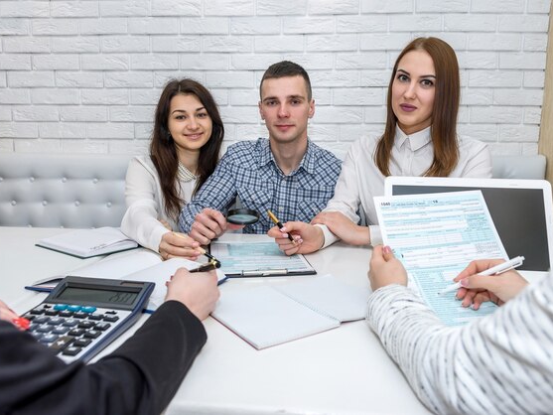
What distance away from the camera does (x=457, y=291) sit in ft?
3.37

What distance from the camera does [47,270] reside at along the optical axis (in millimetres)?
1349

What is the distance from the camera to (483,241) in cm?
115

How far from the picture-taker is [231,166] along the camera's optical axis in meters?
2.28

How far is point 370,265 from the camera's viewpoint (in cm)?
108

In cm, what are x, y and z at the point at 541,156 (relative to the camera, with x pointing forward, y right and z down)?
(252, 135, -26)

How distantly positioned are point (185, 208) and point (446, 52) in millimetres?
1202

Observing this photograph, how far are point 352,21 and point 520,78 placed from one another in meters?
0.92

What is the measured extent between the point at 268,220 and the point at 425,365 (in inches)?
62.3

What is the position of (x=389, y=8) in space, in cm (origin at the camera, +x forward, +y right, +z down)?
(254, 58, -102)

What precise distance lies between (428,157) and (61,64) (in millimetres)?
2042

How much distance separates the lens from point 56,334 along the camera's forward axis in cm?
84

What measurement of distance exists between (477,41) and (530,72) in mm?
328

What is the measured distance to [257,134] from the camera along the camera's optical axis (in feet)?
8.98

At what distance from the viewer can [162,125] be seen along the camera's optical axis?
243cm

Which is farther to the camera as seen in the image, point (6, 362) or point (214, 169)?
point (214, 169)

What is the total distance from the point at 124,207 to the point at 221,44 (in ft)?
3.33

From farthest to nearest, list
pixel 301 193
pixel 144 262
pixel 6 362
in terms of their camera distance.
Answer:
pixel 301 193 → pixel 144 262 → pixel 6 362

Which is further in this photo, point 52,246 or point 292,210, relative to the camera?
point 292,210

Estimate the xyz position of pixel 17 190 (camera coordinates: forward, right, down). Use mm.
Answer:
(2682, -1392, -93)

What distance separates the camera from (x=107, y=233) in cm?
172

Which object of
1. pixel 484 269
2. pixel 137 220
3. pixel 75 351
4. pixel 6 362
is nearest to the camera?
pixel 6 362
